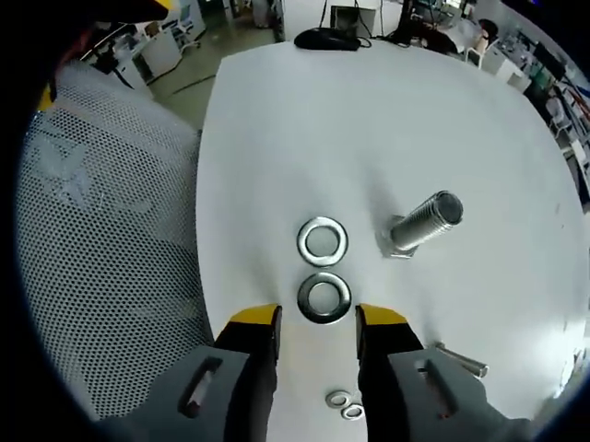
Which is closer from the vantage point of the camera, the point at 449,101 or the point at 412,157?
the point at 412,157

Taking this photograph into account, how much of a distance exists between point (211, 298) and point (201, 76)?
2.24 metres

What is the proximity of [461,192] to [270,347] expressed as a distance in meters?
0.20

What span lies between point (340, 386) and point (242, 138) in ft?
0.74

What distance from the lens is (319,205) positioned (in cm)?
14.3

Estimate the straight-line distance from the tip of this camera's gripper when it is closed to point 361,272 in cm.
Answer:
3.1

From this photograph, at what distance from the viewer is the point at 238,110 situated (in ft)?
0.59

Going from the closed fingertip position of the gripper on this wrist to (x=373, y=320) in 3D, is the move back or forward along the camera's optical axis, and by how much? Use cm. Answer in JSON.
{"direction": "back", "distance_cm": 4.3}

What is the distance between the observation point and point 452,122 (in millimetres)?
175

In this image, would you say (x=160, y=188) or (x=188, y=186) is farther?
(x=188, y=186)

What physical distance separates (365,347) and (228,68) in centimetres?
36.7

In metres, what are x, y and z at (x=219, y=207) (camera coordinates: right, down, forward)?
(-0.073, -0.011, 0.144)

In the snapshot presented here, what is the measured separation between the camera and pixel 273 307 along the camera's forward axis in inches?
3.98

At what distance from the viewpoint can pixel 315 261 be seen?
130 mm

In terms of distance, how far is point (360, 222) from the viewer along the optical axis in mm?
138

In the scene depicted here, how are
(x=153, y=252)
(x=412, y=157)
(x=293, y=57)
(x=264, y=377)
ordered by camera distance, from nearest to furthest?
1. (x=264, y=377)
2. (x=153, y=252)
3. (x=412, y=157)
4. (x=293, y=57)

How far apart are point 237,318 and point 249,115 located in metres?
0.18

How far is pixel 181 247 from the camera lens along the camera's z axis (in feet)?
0.47

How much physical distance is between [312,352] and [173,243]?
0.14 m

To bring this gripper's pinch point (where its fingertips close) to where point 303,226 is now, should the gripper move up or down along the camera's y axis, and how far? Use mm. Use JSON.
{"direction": "up", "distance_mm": 52}

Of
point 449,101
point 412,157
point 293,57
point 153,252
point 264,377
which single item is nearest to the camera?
point 264,377

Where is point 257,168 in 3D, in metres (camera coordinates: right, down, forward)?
(-0.044, -0.043, 0.154)

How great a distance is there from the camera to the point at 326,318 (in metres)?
0.12

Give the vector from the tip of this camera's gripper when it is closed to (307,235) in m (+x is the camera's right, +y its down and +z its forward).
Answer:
(-0.014, -0.046, 0.009)

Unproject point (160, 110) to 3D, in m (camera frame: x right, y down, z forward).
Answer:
(-0.151, -0.111, 0.128)

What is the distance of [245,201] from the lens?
5.72 inches

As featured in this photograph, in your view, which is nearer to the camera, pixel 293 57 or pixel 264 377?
pixel 264 377
